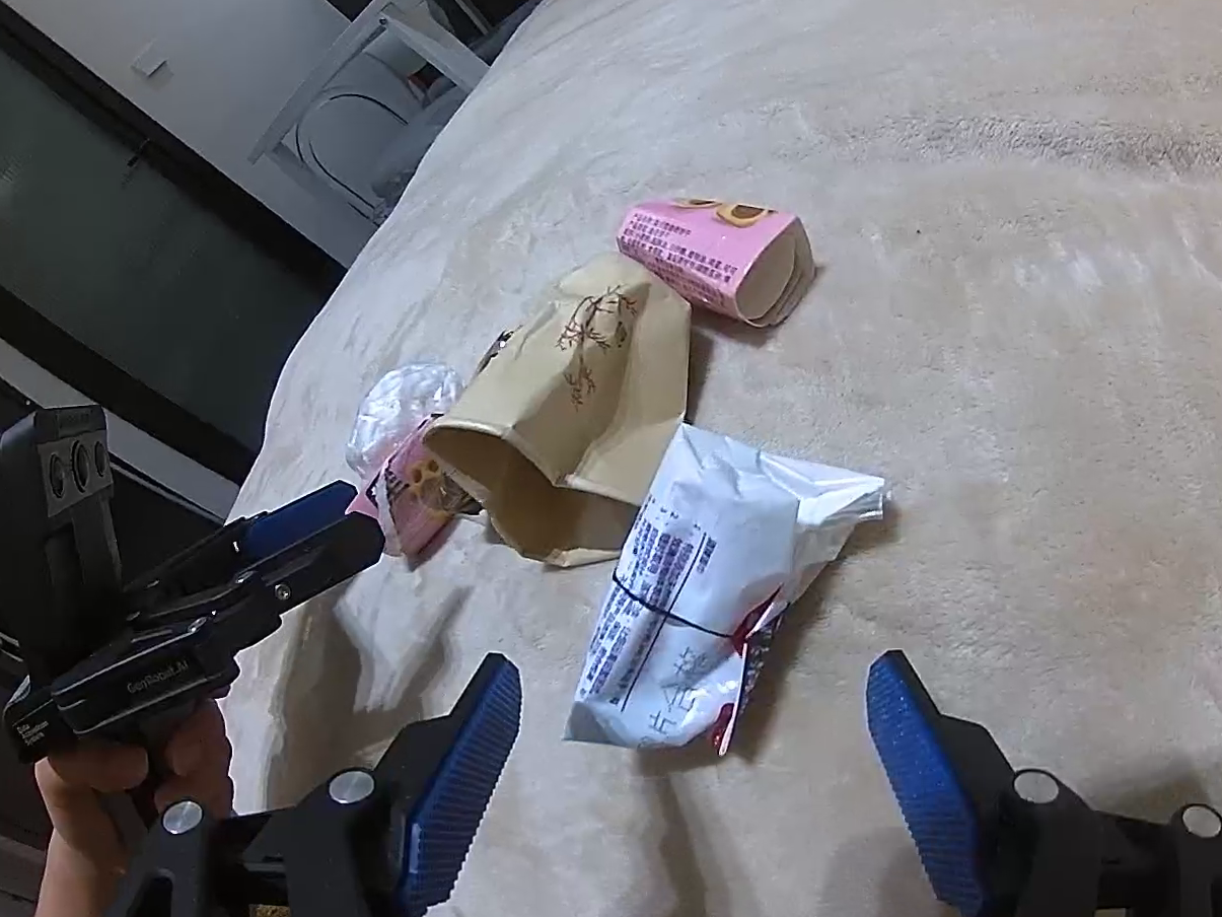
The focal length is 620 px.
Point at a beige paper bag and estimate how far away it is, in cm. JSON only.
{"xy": [561, 429], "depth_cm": 15.8}
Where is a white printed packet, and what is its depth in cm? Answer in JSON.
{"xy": [730, 535], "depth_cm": 12.5}
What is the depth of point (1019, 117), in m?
0.16
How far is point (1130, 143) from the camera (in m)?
0.13
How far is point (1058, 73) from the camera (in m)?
0.15
